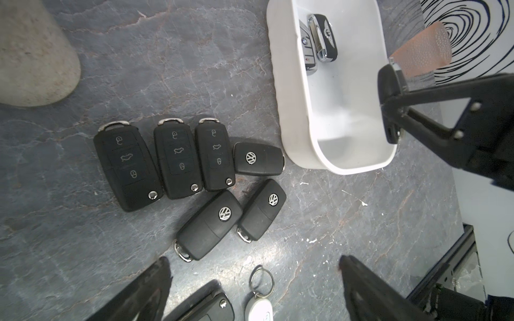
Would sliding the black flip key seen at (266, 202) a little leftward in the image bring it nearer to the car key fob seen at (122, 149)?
yes
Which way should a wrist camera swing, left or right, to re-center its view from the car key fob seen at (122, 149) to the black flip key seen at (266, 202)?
right
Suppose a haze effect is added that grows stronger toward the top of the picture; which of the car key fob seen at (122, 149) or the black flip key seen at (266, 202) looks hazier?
the car key fob
